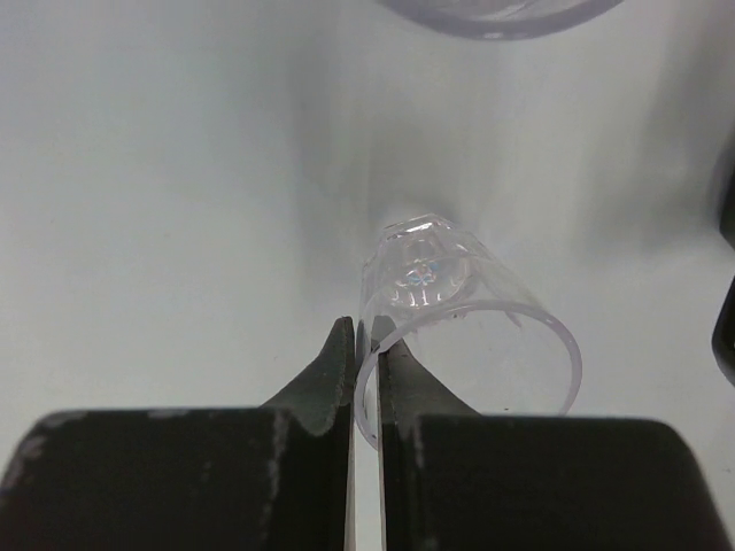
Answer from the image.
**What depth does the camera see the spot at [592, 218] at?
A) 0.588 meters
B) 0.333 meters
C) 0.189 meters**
C) 0.189 meters

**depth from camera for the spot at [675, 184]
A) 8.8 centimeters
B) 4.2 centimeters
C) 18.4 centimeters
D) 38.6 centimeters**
C) 18.4 centimeters

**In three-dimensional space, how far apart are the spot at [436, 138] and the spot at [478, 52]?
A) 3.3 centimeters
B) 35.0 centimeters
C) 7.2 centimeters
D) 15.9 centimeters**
A) 3.3 centimeters

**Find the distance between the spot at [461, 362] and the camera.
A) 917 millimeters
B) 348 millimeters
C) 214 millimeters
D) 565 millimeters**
C) 214 millimeters

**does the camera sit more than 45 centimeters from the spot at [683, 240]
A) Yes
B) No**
B) No

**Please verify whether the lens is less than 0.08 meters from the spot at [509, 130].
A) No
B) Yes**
A) No

